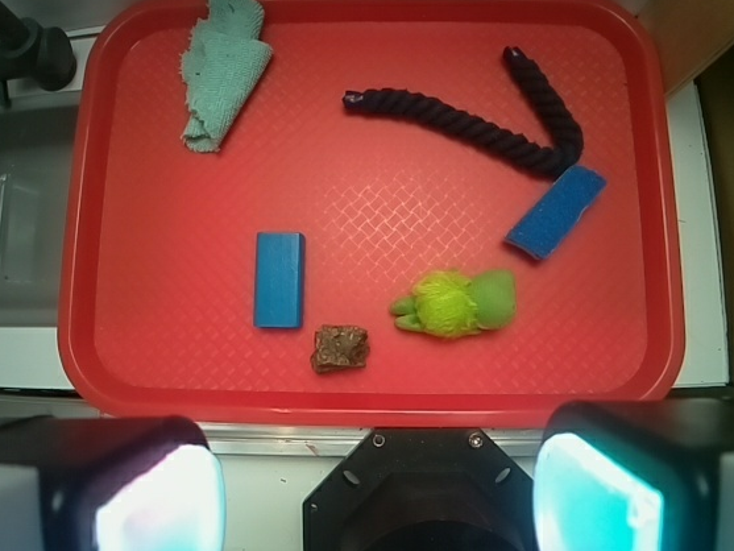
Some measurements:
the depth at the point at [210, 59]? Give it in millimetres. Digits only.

304

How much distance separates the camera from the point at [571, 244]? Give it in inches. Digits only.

11.4

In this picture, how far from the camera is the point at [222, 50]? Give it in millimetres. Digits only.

304

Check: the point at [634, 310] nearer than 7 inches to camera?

No.

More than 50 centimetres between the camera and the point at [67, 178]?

No.

